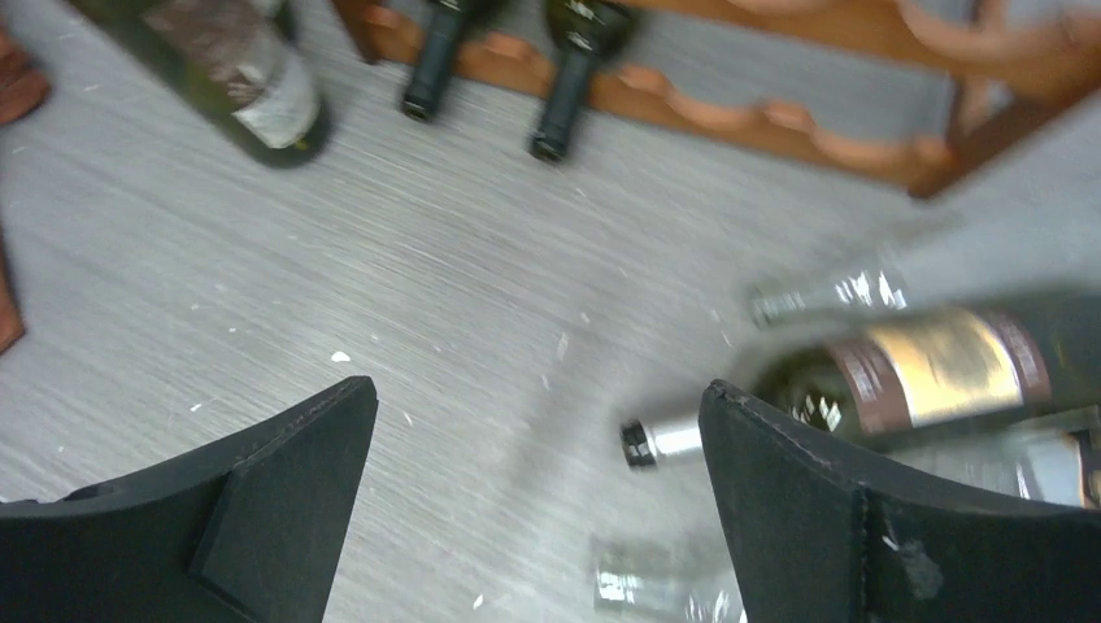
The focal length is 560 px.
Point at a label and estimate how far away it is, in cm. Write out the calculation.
Location: (945, 366)
Endpoints: (851, 387), (1034, 346)
Span in pixels = √((1034 - 851)² + (387 - 346)²) = 188 px
Physical span ≈ 10.2 cm
Depth = focal length × physical span / span in pixels = 560 × 10.2 / 188 = 30.4 cm
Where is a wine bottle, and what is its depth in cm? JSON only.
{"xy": [445, 35], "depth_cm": 38.1}
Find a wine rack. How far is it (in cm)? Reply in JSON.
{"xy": [1041, 57], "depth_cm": 25.3}
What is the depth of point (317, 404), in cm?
12.0
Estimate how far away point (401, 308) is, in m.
0.392
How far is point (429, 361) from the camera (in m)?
0.383
